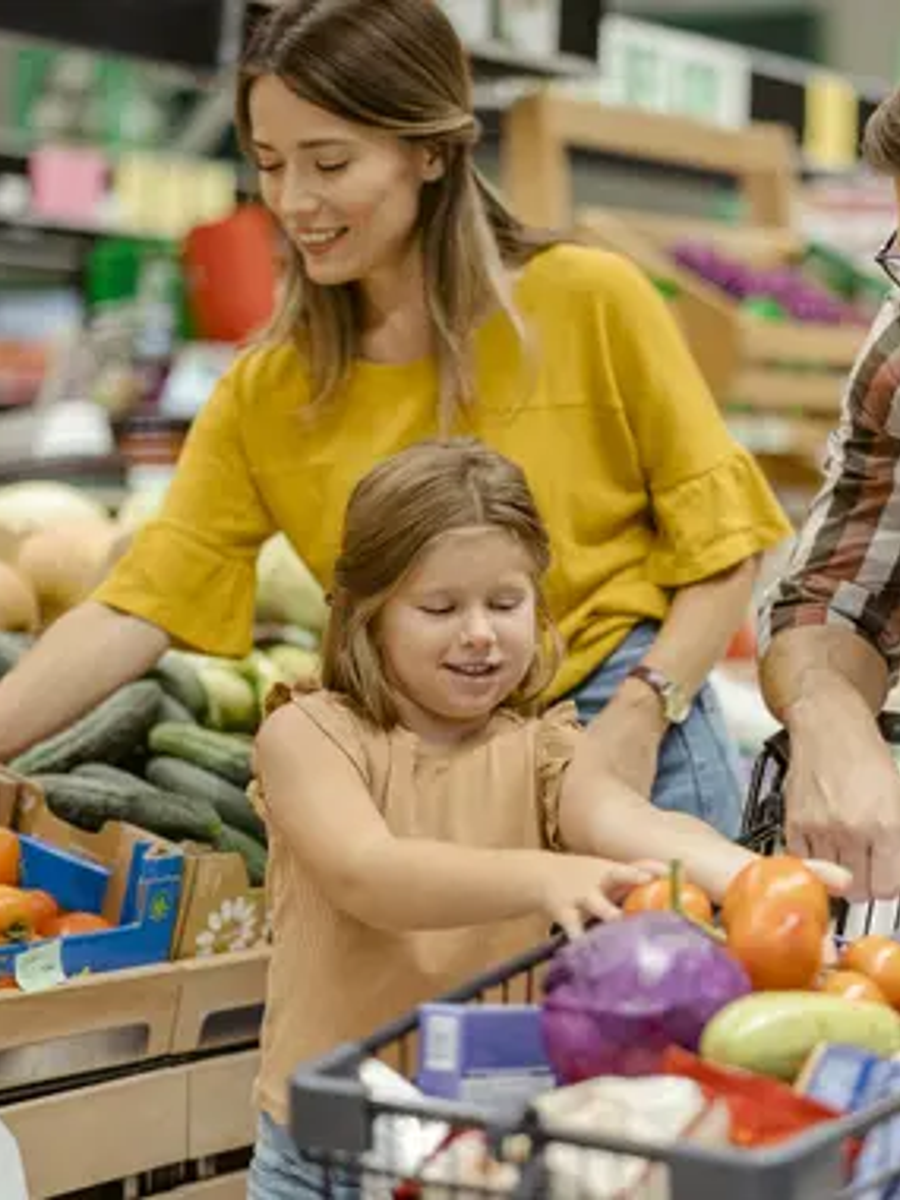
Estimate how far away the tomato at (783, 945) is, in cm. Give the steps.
Edges: (726, 942), (828, 942)
Physical span ~ 7.1 cm
Apparent span = 828 - 726 = 102 px
Focal length ~ 2290 px
Depth = focal length * physical span / apparent span = 2290 * 7.1 / 102 = 159.4 cm
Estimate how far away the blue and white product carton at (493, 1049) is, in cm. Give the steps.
Edges: (414, 1076), (553, 1077)
Physical span ~ 9.1 cm
Apparent span = sqrt((553 - 414)**2 + (1077 - 1076)**2) = 139 px
Depth = focal length * physical span / apparent span = 2290 * 9.1 / 139 = 149.9 cm
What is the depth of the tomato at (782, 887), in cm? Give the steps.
Edges: (720, 903), (831, 895)
Physical span ~ 7.9 cm
Apparent span = sqrt((831 - 720)**2 + (903 - 895)**2) = 111 px
Depth = focal length * physical span / apparent span = 2290 * 7.9 / 111 = 163.0 cm
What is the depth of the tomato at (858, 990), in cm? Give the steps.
Edges: (816, 986), (889, 1001)
Physical span ~ 5.3 cm
Apparent span = sqrt((889 - 816)**2 + (1001 - 986)**2) = 75 px
Depth = focal length * physical span / apparent span = 2290 * 5.3 / 75 = 161.8 cm
